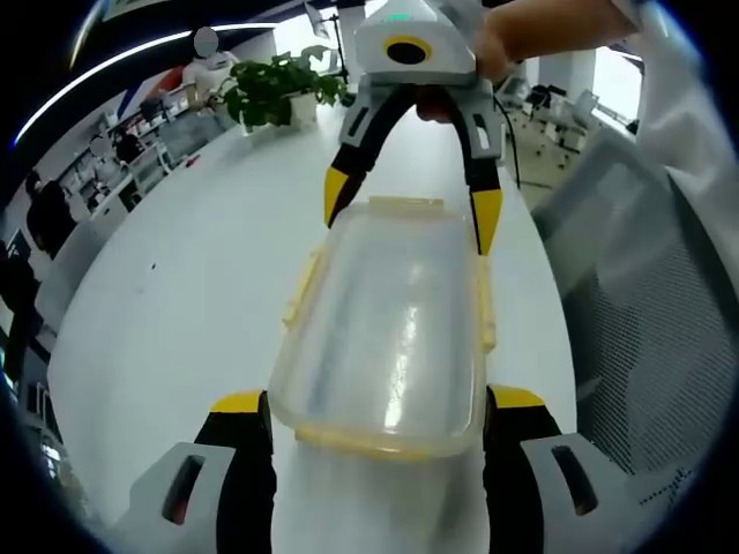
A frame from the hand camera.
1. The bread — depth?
I can't find the bread in this picture.
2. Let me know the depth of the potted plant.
Roughly 481 millimetres.
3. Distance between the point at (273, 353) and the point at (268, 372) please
Roughly 18 millimetres.
